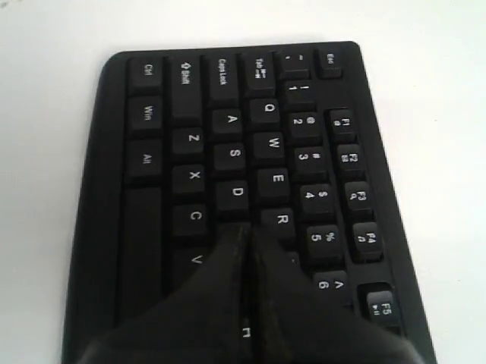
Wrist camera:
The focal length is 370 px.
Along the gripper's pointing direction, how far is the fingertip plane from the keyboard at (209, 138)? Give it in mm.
70 millimeters
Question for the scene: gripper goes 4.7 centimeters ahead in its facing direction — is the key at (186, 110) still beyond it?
Yes
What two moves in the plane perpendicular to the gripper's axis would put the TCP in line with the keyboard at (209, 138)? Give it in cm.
Left 1.6 centimeters and up 2.4 centimeters
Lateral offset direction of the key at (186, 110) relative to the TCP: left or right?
Left
